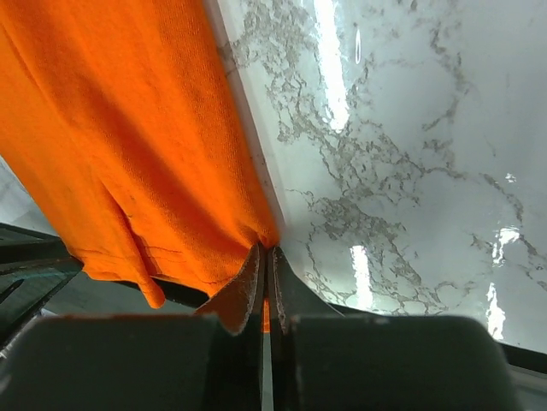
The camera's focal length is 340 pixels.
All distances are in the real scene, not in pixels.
How far from the point at (x=266, y=213) is the point at (x=104, y=248)? Answer in a sentence. Going straight from the point at (x=104, y=248) to the point at (x=266, y=213) covers 14.5 centimetres.
How far into the scene is the point at (x=289, y=76), counting from the camera? Answer in a sentence. The range from the camera to the point at (x=289, y=76) is 10.0 centimetres.
Depth reading at the point at (x=266, y=213)? Answer in a sentence. The photo places the point at (x=266, y=213) at a depth of 13.5 centimetres.
Work out how far the point at (x=298, y=190) is from the point at (x=289, y=76). Answer in a sentence. distance from the point at (x=298, y=190) to the point at (x=289, y=76) is roughly 4.1 centimetres
What distance separates the point at (x=104, y=248) from the camera? Answer in a sentence. The point at (x=104, y=248) is at a depth of 22.5 centimetres.
What's nearer the camera in this picture, the point at (x=471, y=398) or the point at (x=298, y=190)? Answer in a sentence. Comparing the point at (x=471, y=398) with the point at (x=298, y=190), the nearer to the camera is the point at (x=471, y=398).
Which is at a greater distance from the camera, the point at (x=138, y=256) or the point at (x=63, y=306)? Answer in a sentence. Between the point at (x=138, y=256) and the point at (x=63, y=306), the more distant from the lens is the point at (x=63, y=306).
